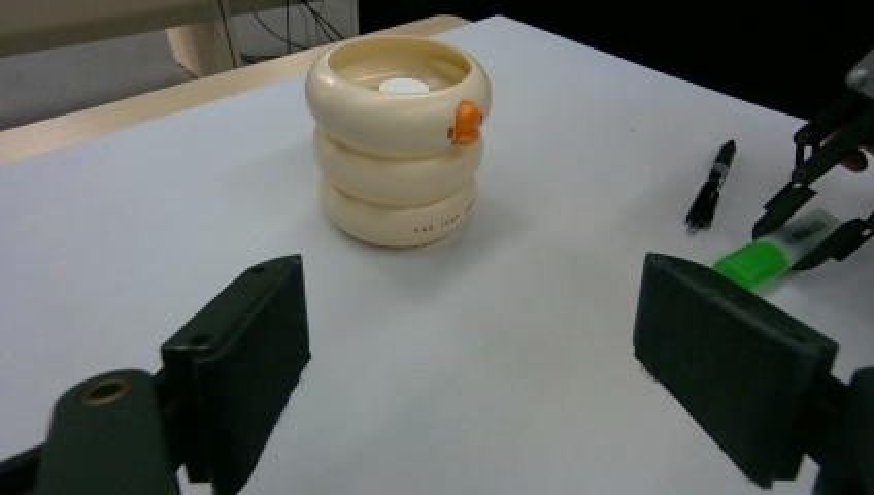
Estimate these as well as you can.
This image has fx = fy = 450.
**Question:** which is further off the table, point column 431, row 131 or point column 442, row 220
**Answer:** Point column 431, row 131

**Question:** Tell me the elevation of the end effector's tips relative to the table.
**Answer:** About 4.4 in

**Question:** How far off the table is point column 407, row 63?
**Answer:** About 3.3 in

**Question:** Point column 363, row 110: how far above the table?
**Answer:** About 3.6 in

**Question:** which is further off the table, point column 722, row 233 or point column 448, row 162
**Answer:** Point column 448, row 162

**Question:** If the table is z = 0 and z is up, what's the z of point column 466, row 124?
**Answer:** About 3.4 in

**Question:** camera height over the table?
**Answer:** About 7.7 in

